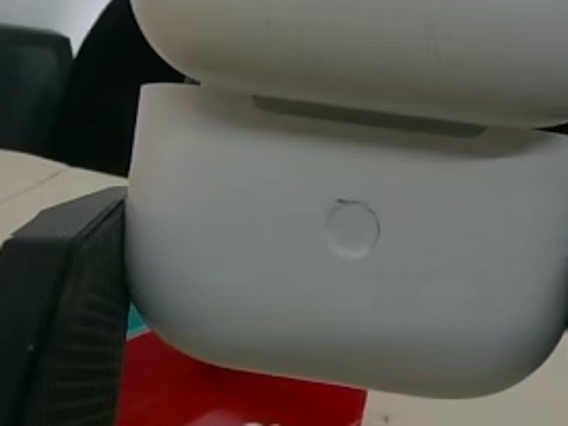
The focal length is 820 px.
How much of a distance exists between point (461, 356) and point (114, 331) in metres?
0.037

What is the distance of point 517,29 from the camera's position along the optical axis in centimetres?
7.5

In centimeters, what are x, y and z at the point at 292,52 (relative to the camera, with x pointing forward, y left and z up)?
(7.9, -0.1, 1.6)

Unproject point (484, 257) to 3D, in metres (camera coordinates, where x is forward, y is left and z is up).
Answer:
(0.085, -0.021, -0.005)

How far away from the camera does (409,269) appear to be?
0.283 feet

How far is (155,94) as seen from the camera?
91 mm

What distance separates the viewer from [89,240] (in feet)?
0.274

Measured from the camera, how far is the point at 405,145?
8.6 centimetres

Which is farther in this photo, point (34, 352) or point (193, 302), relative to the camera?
point (193, 302)

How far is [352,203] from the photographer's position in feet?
0.285

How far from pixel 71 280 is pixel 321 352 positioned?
0.093 ft

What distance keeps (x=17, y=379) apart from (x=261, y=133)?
1.44 inches

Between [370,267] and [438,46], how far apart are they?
2.5 cm

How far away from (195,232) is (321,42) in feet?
0.082

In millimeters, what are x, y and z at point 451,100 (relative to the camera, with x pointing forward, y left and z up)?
(80, -17, 11)

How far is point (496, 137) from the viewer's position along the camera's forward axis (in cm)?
8.6

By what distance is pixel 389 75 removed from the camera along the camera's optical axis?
0.258 feet

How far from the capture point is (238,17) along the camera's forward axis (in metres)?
0.078

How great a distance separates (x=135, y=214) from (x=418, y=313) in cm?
3.3
